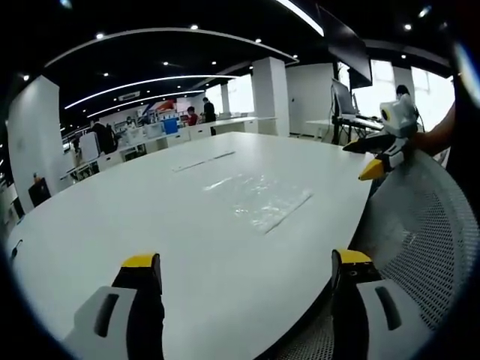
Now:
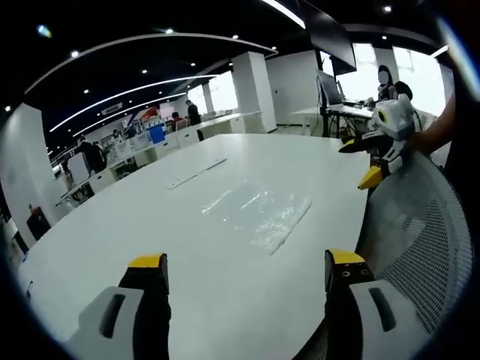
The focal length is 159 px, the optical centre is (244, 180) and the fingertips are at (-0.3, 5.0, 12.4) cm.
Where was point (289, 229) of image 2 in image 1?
[286, 214]
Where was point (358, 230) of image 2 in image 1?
[357, 220]
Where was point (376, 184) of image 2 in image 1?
[377, 177]
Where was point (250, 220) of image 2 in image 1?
[249, 204]
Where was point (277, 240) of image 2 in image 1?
[271, 222]
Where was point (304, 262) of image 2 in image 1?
[299, 245]
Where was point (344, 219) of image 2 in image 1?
[343, 210]
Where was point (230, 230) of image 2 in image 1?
[227, 211]
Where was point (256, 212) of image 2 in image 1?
[256, 197]
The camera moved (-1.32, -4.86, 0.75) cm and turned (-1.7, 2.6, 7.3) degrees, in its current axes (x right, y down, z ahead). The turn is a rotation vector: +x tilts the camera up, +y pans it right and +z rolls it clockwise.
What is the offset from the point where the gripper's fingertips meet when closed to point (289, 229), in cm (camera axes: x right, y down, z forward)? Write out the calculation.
Match in image 1: (286, 214)
Lens distortion: too large to triangulate
Estimated depth ≈ 29.0 cm
Right of the camera ≈ 8.9 cm
Down from the camera ≈ 9.6 cm
From the fingertips = (right, down, depth) - fingertips = (8.9, 9.6, 29.0) - (-0.3, 5.0, 12.4) = (9.2, 4.6, 16.6) cm
Between the fingers? no
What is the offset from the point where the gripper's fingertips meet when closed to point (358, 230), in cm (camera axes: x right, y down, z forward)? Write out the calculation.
Match in image 1: (357, 220)
Lens distortion: too large to triangulate
Estimated depth ≈ 23.5 cm
Right of the camera ≈ 21.8 cm
Down from the camera ≈ 9.6 cm
From the fingertips = (right, down, depth) - fingertips = (21.8, 9.6, 23.5) - (-0.3, 5.0, 12.4) = (22.1, 4.6, 11.1) cm
Between the fingers? no
